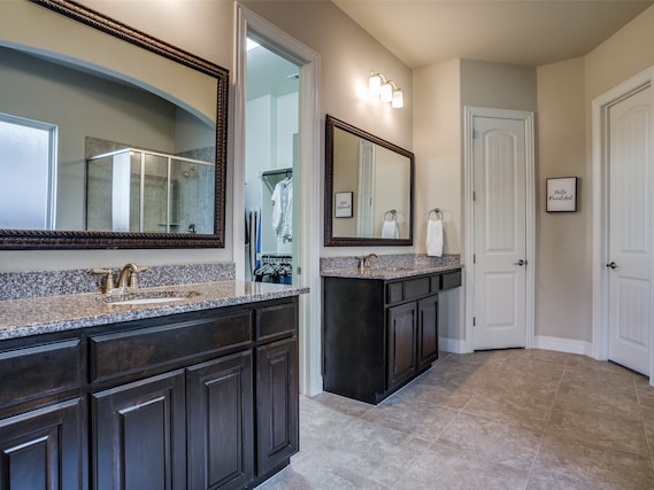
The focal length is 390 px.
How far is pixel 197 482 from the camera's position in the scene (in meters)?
1.43

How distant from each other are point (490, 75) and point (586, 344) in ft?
9.27

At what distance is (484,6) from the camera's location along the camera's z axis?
297 centimetres

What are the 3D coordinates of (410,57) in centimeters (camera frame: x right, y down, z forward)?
(83, -185, 384)

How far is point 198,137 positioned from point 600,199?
355 centimetres

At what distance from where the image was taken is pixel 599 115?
141 inches

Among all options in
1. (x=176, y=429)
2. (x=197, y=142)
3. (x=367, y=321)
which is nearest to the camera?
(x=176, y=429)

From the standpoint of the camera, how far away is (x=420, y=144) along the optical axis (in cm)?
407

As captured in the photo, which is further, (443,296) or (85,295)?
(443,296)

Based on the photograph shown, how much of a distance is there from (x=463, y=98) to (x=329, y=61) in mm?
1611

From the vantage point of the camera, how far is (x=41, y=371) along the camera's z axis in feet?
3.51

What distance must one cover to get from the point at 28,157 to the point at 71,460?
1.07 meters

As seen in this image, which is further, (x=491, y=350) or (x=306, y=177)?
(x=491, y=350)

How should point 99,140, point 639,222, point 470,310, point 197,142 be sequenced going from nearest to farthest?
point 99,140 → point 197,142 → point 639,222 → point 470,310

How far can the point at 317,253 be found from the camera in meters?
2.81

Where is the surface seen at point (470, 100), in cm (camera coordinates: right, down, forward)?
(143, -144, 386)

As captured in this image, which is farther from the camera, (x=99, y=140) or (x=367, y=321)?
(x=367, y=321)

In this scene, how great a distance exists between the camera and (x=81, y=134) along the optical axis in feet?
5.30

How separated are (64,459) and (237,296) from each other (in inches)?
28.2

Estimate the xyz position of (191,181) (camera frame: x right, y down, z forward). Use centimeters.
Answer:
(-70, -33, 202)

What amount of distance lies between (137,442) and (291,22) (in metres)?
2.55

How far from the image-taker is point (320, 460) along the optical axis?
6.44 feet

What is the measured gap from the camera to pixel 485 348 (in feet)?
12.7
